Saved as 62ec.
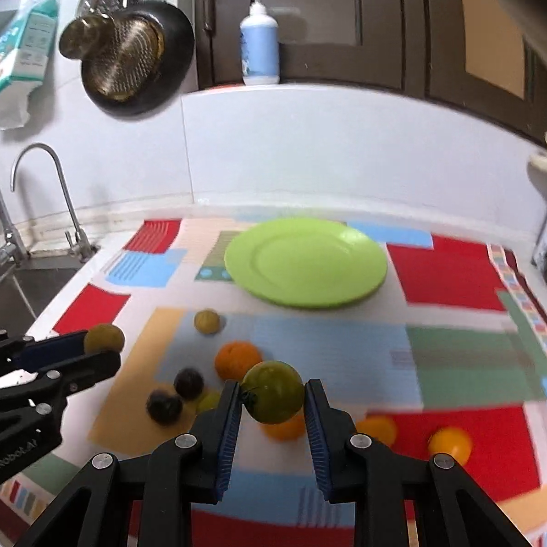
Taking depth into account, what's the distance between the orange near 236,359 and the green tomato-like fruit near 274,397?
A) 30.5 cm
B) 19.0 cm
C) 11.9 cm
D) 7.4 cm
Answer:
C
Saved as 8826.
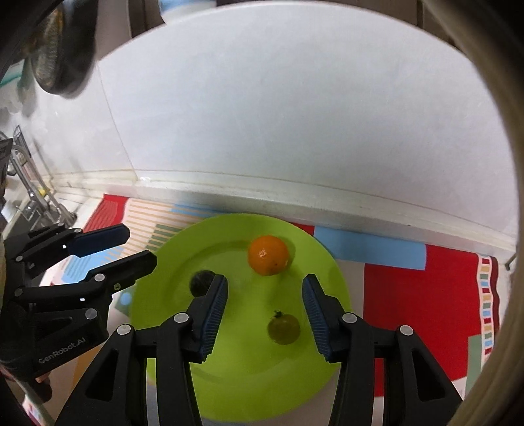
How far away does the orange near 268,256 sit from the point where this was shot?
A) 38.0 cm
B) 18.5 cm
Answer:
B
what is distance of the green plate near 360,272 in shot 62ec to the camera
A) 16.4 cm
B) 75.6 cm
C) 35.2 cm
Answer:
C
